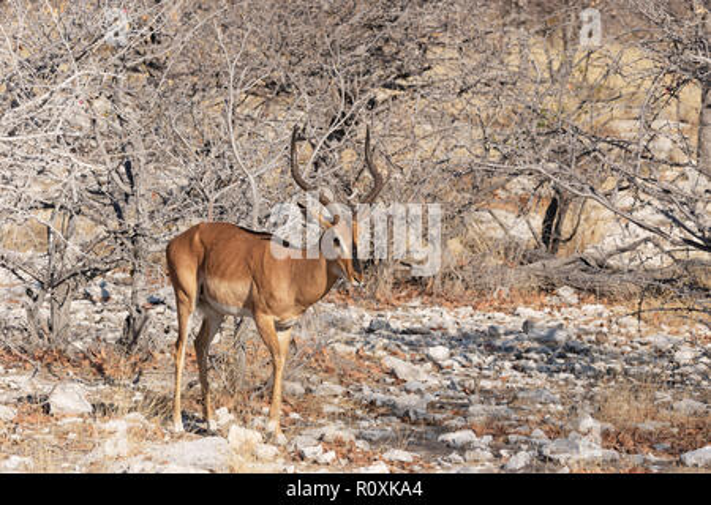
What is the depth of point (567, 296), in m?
15.086
